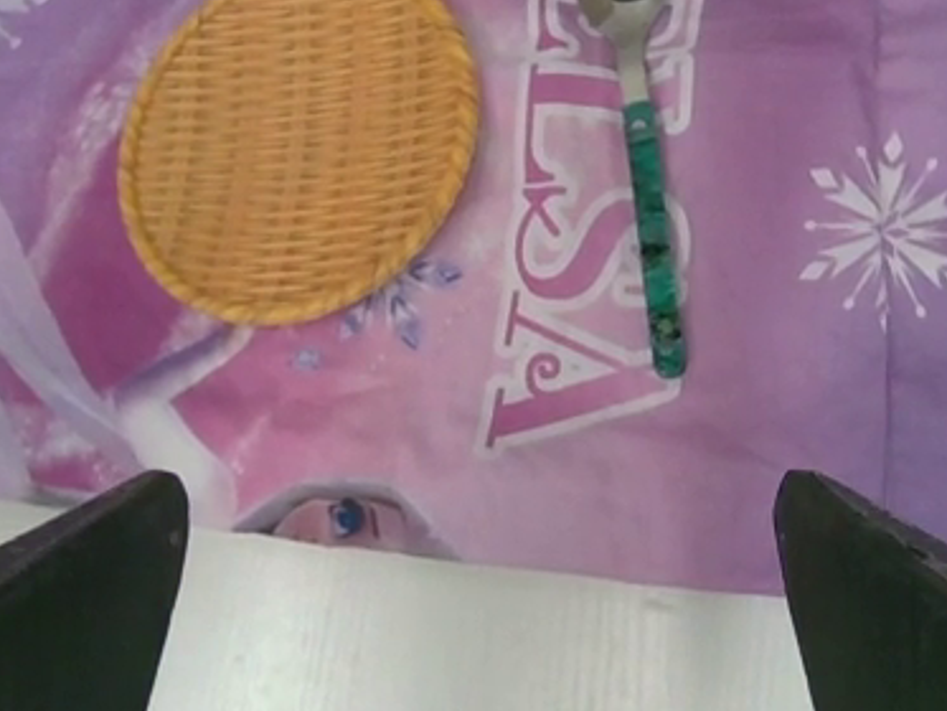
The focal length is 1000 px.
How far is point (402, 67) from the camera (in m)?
0.45
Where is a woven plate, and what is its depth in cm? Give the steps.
Position in the image: (295, 148)
Edge pixels: (159, 281), (440, 1)
Apparent size = √((440 − 159)² + (281 − 1)²) = 397 px
Real size ≈ 17.6 cm
Depth = focal length × real size / apparent size = 1000 × 17.6 / 397 = 44.3 cm
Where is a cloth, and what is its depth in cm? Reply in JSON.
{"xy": [834, 59], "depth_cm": 39.4}
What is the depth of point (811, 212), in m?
0.38
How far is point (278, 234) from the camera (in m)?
0.45
